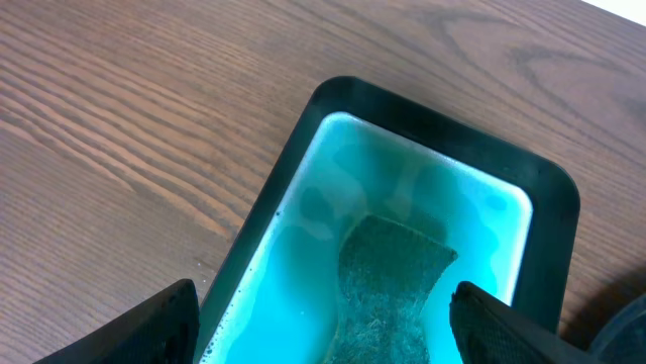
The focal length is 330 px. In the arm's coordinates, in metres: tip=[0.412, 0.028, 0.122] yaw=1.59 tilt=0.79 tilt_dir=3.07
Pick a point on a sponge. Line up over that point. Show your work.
Sponge: pixel (389, 278)
Going straight down, the gripper lands at: (304, 296)
Error right in the picture ≈ 0.048 m
Error up in the picture ≈ 0.011 m
Picture right, in the arm's axes = (cos(yaw), sin(yaw)) = (cos(1.59), sin(1.59)) = (-0.019, 1.000)
Picture up, in the arm's axes = (-sin(yaw), cos(yaw)) = (-1.000, -0.019)
Move = error right × picture right + error up × picture up = 0.048 × (-0.019, 1.000) + 0.011 × (-1.000, -0.019) = (-0.012, 0.048) m
New position = tip + move = (0.412, 0.028) + (-0.012, 0.048) = (0.400, 0.076) m
Distance to move = √((-0.012)² + 0.048²) = 0.049 m
Lined up before the move (within 0.02 m)? 0.049 ≥ 0.02, so no
